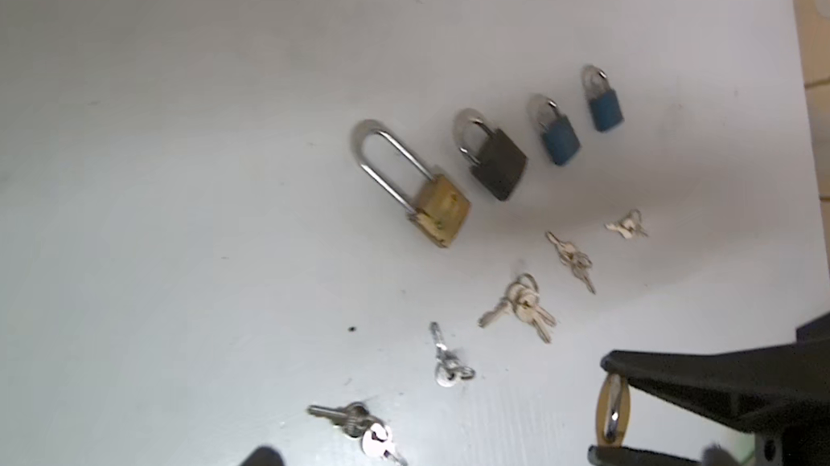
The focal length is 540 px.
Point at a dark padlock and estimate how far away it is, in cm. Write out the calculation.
Position in the image: (499, 162)
Edge pixels: (455, 123), (518, 181)
Size in pixels = √((518 − 455)² + (181 − 123)²) = 86 px
Real size ≈ 5.0 cm
Depth = focal length × real size ÷ size in pixels = 540 × 5.0 ÷ 86 = 31.4 cm
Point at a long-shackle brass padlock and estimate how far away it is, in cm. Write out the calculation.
Position in the image: (440, 206)
Edge pixels: (354, 130), (460, 227)
Size in pixels = √((460 − 354)² + (227 − 130)²) = 144 px
Real size ≈ 7.5 cm
Depth = focal length × real size ÷ size in pixels = 540 × 7.5 ÷ 144 = 28.1 cm
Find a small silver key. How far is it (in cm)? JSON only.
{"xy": [375, 440], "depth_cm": 26.9}
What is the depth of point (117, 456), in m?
0.205
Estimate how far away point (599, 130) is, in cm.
39.7
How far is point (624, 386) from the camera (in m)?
0.187
